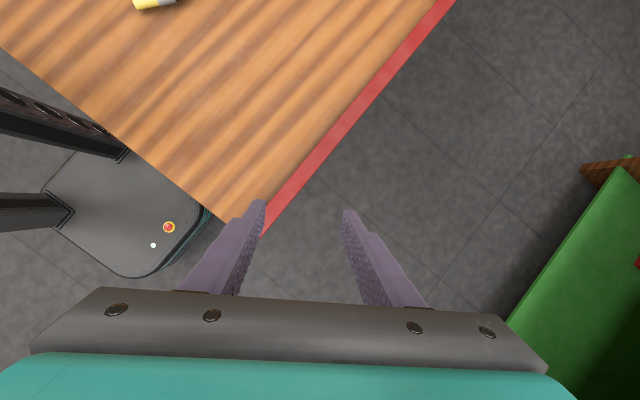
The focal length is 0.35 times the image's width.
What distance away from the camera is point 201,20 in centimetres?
45.8

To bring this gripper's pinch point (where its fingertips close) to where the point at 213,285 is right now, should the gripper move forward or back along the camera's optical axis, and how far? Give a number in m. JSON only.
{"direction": "back", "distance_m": 0.116}

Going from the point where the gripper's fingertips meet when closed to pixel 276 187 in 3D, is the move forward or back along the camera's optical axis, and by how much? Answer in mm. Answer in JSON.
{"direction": "forward", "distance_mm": 265}

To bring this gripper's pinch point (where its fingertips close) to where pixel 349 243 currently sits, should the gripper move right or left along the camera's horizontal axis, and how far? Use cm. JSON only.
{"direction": "right", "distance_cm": 3.5}

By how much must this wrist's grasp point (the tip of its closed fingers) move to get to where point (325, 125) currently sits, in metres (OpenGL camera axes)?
(0.025, 0.167, -0.275)

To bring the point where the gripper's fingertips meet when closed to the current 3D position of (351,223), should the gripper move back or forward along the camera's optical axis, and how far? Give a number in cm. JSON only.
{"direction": "back", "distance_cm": 3.0}

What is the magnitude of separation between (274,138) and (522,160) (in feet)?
5.478

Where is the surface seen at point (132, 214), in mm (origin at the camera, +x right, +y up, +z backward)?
(-779, -60, -984)

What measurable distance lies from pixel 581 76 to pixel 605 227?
964 mm

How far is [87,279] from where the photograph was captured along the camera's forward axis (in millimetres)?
1213

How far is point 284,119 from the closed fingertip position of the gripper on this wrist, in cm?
32.5

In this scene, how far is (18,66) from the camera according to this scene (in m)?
1.185

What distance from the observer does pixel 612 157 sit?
1525 millimetres

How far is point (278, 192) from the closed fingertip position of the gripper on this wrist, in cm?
24.5

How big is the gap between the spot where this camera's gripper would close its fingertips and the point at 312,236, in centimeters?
113.9

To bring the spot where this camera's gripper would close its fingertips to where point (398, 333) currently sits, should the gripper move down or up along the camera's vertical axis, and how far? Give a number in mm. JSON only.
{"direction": "down", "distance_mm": 23}

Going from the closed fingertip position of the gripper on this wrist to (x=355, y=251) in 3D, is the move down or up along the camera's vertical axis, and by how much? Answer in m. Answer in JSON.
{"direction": "down", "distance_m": 0.018}

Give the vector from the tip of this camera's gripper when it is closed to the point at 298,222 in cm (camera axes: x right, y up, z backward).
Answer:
(-10.6, -11.0, -111.5)

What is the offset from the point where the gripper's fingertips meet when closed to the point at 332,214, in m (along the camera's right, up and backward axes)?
(0.085, -0.067, -1.134)

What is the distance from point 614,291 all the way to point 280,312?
208.4cm
